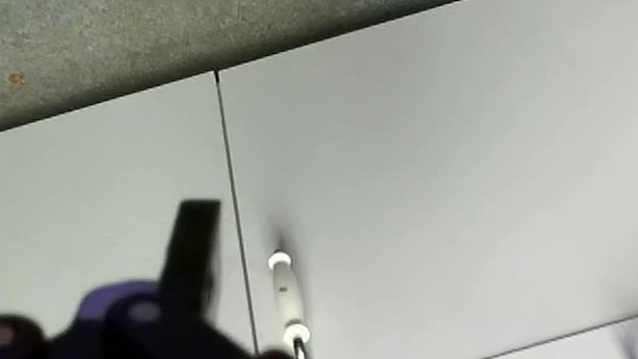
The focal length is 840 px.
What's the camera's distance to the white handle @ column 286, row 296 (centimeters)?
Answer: 67.5 cm
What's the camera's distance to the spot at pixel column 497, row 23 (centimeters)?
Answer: 107.2 cm
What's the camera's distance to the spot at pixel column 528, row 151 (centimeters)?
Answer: 80.8 cm
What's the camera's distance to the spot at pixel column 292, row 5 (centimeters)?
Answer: 124.3 cm
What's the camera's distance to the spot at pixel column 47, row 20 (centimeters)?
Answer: 119.7 cm
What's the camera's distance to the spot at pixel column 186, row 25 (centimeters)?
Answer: 123.4 cm
